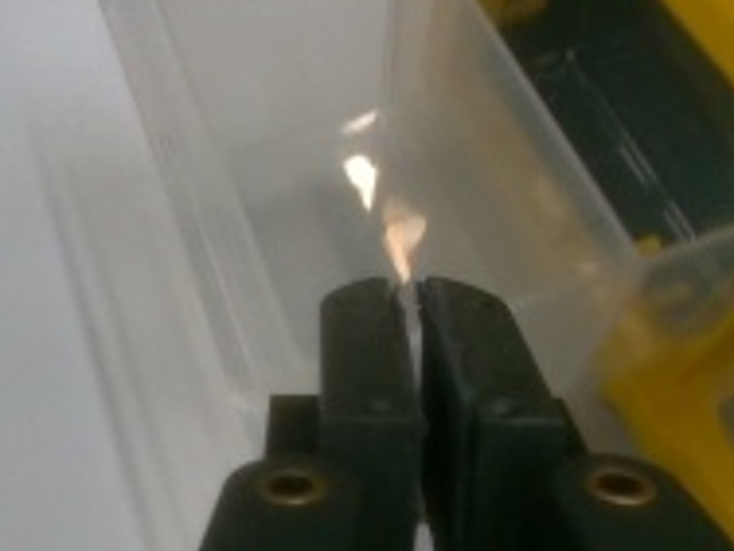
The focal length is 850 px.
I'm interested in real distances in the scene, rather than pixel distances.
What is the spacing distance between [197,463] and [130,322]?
5.0 cm

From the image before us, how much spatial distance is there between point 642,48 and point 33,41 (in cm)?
21.5

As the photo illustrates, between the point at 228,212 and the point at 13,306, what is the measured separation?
0.128 metres

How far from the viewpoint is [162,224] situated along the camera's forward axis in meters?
0.276

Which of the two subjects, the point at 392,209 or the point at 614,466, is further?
the point at 392,209

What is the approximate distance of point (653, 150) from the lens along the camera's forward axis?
26.7 centimetres

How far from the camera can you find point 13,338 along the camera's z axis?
9.91 inches

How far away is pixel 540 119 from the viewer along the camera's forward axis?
181mm

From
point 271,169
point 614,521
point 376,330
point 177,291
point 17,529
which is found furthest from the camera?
point 271,169

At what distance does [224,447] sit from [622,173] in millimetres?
149

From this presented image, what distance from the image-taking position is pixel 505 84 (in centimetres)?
19.3

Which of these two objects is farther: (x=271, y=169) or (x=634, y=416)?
(x=271, y=169)

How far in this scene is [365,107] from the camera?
28.4 cm

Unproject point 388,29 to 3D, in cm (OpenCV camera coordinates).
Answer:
(0.6, -7.1, 24.8)

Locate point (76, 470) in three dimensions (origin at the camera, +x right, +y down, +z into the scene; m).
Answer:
(-0.082, 0.055, 0.233)

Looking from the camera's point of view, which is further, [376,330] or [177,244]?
[177,244]

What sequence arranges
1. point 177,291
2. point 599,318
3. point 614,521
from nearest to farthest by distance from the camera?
point 614,521
point 599,318
point 177,291

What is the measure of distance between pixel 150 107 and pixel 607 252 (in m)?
0.099

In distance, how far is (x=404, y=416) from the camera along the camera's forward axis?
7.8 centimetres

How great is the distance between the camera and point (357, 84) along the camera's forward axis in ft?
0.885

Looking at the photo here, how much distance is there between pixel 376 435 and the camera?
0.077 m

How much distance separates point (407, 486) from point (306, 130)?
22.0cm

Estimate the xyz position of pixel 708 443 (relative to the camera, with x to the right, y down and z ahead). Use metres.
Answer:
(0.089, 0.044, 0.227)
